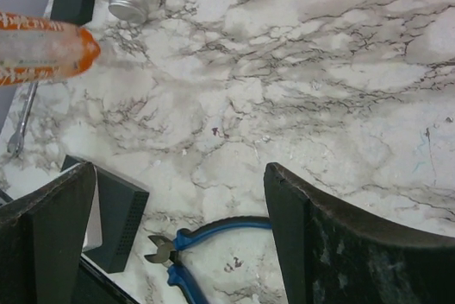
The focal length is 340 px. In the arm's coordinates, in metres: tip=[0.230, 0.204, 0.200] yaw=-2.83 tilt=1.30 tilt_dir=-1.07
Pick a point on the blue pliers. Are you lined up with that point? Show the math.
Blue pliers: at (168, 249)
Where the gripper would land, going straight down: (314, 211)
Error right in the picture: about -0.148 m
Error up in the picture: about -0.026 m
Picture right, in the arm's axes = (cos(yaw), sin(yaw)) = (cos(-2.83), sin(-2.83)) = (-0.952, -0.307)
Picture up, in the arm's axes = (-sin(yaw), cos(yaw)) = (0.307, -0.952)
Move = error right * picture right + error up * picture up = -0.148 * (-0.952, -0.307) + (-0.026) * (0.307, -0.952) = (0.133, 0.070) m
Target = tip + move = (0.230, 0.204) + (0.133, 0.070) = (0.363, 0.274) m
Distance to move = sqrt(0.133^2 + 0.070^2) = 0.150 m
Lined up (within 0.02 m)? 0.150 >= 0.02, so no
